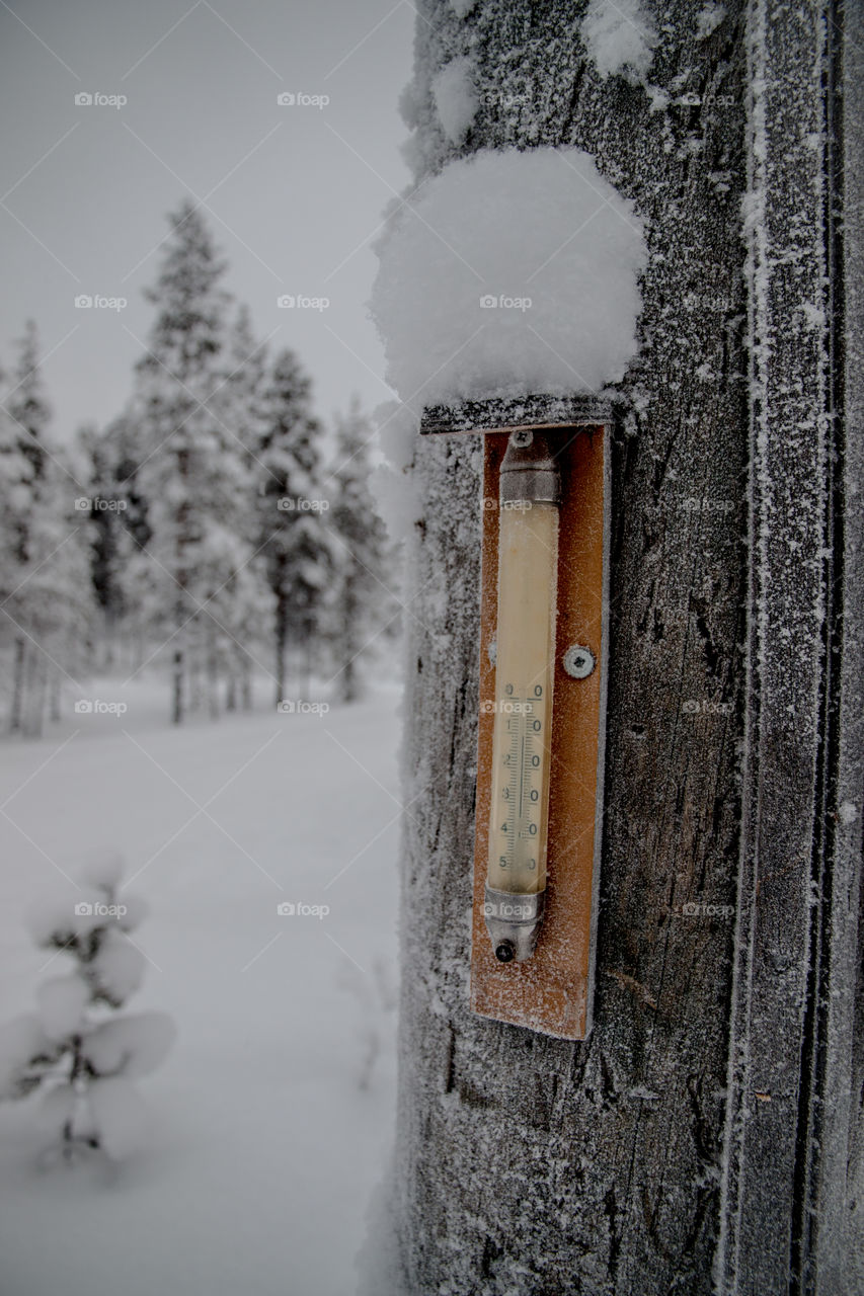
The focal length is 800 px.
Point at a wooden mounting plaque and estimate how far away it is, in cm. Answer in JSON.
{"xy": [575, 753], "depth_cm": 31.2}
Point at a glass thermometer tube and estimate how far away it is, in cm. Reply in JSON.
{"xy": [525, 697], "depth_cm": 31.2}
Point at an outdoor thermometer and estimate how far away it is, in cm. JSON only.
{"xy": [540, 707], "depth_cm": 31.2}
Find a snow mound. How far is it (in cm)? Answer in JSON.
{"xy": [508, 280], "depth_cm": 31.5}
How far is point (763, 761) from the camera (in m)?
0.296
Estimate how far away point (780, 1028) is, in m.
0.291
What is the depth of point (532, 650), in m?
0.310
